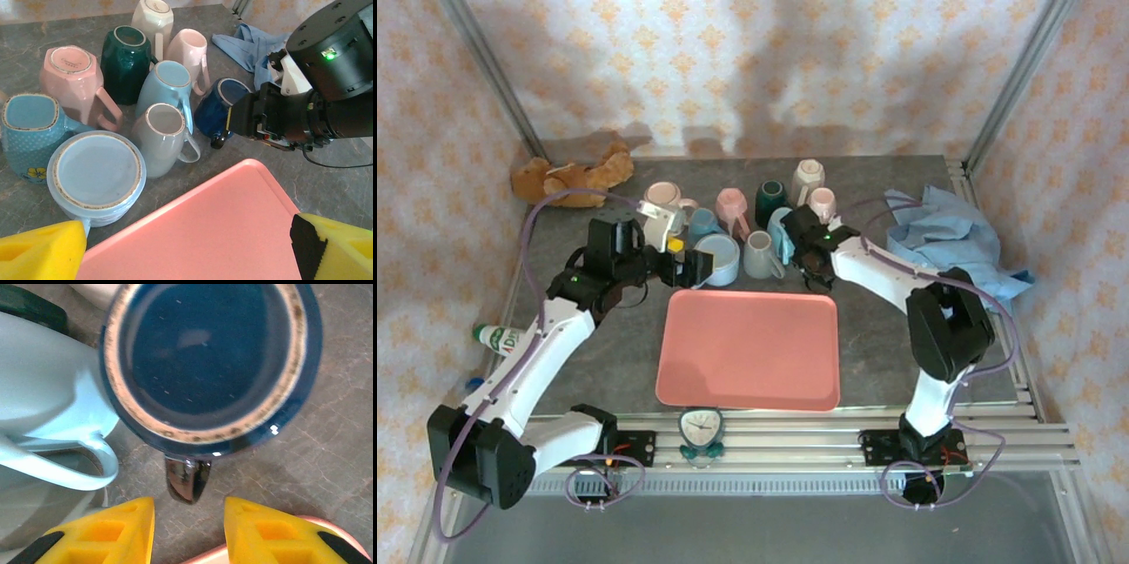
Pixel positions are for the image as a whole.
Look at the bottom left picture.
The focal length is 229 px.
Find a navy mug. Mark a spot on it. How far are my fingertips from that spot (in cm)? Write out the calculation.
Where the fingertips would meet: pixel (189, 507), depth: about 9.3 cm
Navy mug: pixel (210, 360), depth: about 8.0 cm
Ahead = object depth - fingertip depth = 8.0 - 9.3 = -1.3 cm
Right of the fingertips: about 0.7 cm
Down from the fingertips: about -5.7 cm
Distance = sqrt(ahead^2 + right^2 + down^2) = sqrt((-1.3)^2 + 0.7^2 + (-5.7)^2) = 5.9 cm
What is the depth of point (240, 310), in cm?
7.5
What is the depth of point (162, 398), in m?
0.083
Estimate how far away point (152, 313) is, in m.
0.085
